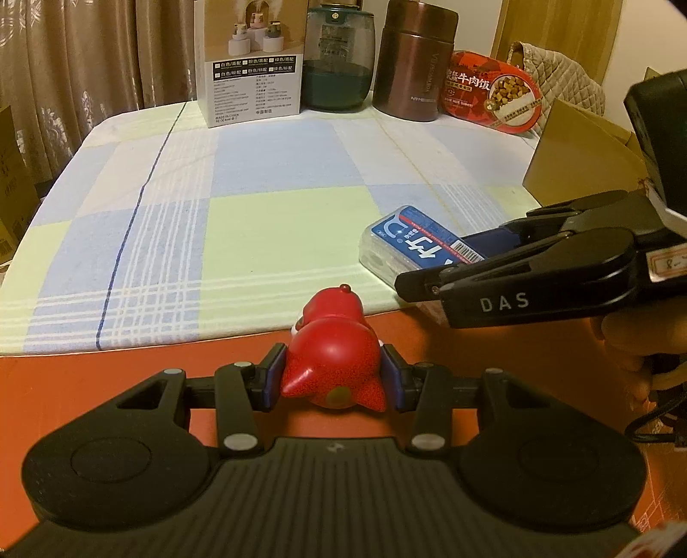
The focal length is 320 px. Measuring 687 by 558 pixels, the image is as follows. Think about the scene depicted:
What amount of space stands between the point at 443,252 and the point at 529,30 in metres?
0.675

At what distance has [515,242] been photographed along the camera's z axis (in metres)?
0.188

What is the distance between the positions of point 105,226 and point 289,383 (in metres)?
0.231

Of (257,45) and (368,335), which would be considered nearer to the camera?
(368,335)

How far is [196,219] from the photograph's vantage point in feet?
0.812

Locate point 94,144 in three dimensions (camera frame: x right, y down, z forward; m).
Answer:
(-0.342, -0.182, 0.333)

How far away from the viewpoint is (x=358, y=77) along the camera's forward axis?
1.327 feet

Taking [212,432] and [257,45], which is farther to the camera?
[257,45]

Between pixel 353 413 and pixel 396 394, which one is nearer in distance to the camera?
pixel 396 394

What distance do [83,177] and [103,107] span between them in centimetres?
111.9

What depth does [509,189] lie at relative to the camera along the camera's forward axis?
1.113 feet

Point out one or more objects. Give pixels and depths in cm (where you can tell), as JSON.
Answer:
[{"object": "brown flask", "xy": [414, 65], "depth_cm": 38.5}, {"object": "white product box", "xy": [251, 65], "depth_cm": 33.1}, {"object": "clear dental floss pick box", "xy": [404, 241]}, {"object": "open cardboard box", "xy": [580, 159], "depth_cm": 25.0}, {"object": "checked cloth", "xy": [258, 215], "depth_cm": 25.8}, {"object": "red meal bowl", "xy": [494, 97], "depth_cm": 45.4}]

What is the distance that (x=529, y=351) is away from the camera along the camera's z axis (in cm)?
19.3

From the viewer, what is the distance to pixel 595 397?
0.543 ft

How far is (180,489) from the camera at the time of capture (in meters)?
0.043

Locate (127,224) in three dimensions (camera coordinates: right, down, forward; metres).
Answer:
(-0.181, -0.043, 0.236)

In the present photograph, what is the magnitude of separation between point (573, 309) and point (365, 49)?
1.453 ft

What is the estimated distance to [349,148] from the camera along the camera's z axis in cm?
35.4
